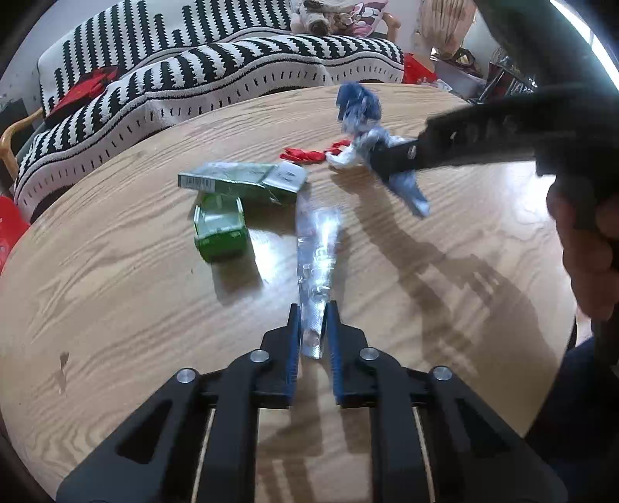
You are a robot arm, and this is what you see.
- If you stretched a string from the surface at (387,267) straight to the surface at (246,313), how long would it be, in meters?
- The distance is about 0.105 meters.
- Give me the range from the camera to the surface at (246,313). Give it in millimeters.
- Maybe 147 millimeters.
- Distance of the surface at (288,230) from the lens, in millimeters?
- 184 millimeters.
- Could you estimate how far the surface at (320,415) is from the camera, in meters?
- Looks like 0.115 meters.
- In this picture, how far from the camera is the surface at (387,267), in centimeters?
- Roughly 16.9 centimeters.
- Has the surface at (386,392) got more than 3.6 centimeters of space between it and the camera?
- Yes.
